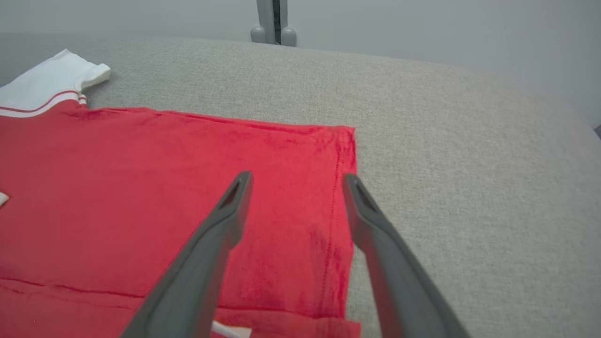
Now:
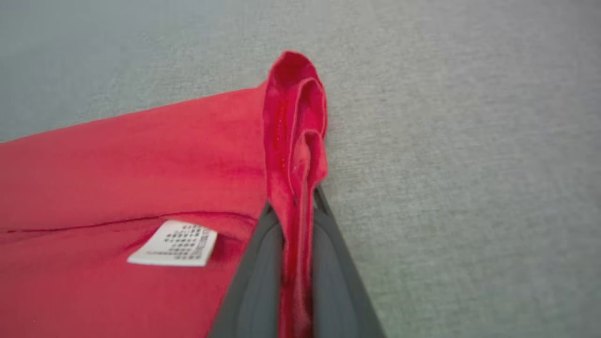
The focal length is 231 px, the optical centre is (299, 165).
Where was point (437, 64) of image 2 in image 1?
[465, 222]
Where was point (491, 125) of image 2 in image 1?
[491, 292]
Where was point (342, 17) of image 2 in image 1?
[399, 144]
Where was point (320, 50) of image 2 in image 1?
[377, 175]
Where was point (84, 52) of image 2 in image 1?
[161, 85]
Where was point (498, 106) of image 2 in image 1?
[499, 276]
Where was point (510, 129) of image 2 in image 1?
[503, 299]
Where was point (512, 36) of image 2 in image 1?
[525, 210]
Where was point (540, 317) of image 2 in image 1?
out of view
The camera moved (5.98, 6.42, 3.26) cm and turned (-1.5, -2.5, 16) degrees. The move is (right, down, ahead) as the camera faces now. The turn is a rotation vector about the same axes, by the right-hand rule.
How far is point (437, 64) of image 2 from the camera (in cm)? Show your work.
In image 1: (465, 222)
Lens distortion: small
Without the rotation = (465, 222) rotated by (1.5, 2.5, -16) degrees = (489, 167)
Disparity in y = 167 - 64 = 103 px
Pixels from centre = 167 - 165 = 2 px
Depth = (focal length * move down - pixels from centre * move ahead) / disparity = (231 * 6.42 - 2 * 3.26) / 103 = (1483.02 - 6.52) / 103 = 1476.5 / 103 = 14.3 cm
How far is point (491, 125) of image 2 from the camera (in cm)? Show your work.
In image 1: (491, 292)
Lens distortion: too large to triangulate
Depth by eye ~ 11.5 cm
